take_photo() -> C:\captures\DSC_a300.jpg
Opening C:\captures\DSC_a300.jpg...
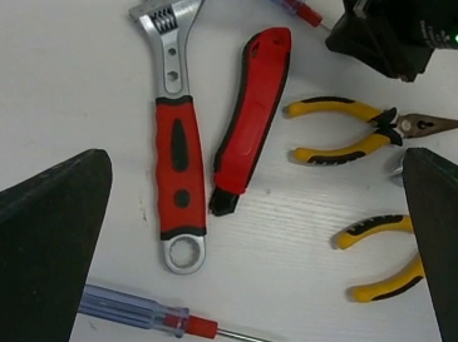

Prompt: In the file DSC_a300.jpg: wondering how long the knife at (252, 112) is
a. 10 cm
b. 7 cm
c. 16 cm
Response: c

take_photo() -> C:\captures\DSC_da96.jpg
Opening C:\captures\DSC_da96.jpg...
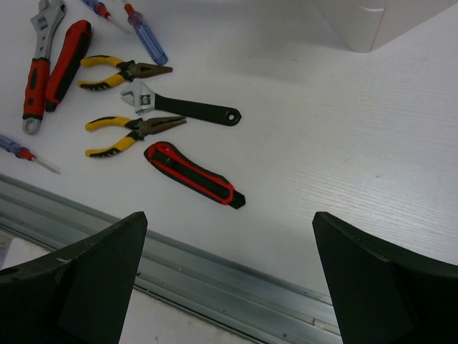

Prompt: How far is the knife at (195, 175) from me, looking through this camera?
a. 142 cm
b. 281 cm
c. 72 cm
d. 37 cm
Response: d

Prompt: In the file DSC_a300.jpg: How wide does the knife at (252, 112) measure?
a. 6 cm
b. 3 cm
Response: b

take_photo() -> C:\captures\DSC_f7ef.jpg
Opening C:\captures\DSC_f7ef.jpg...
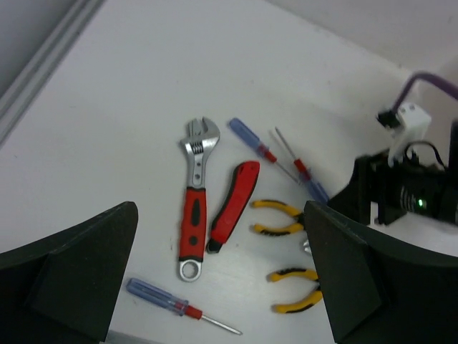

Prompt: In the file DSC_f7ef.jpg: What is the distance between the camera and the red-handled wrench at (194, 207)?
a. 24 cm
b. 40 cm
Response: b

